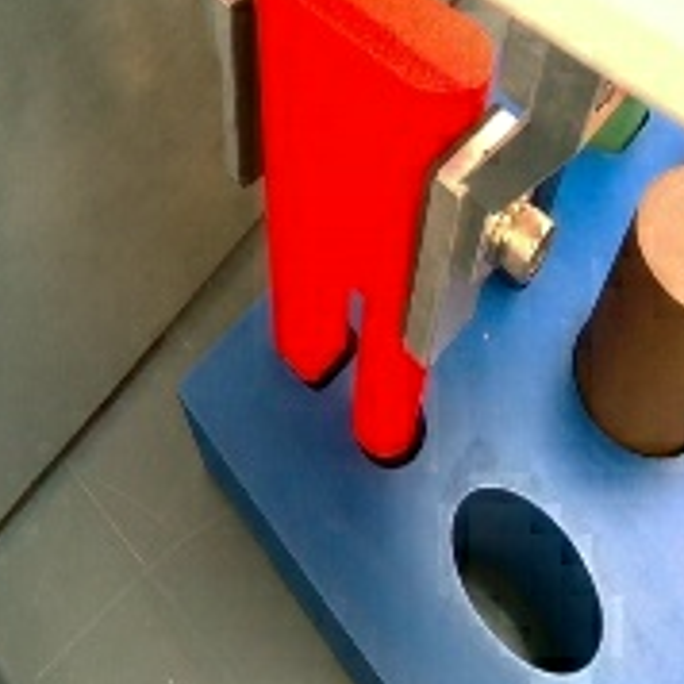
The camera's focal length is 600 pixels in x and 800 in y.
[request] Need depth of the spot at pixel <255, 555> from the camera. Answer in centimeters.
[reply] 22.7 centimeters.
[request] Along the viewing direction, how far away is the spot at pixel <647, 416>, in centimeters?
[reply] Looks like 17.7 centimeters.
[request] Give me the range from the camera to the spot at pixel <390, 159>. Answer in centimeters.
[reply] Roughly 12.1 centimeters.
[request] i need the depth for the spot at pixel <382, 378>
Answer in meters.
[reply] About 0.159 meters from the camera.
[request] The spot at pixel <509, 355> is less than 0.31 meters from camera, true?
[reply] yes
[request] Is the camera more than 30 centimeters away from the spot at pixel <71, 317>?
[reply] no
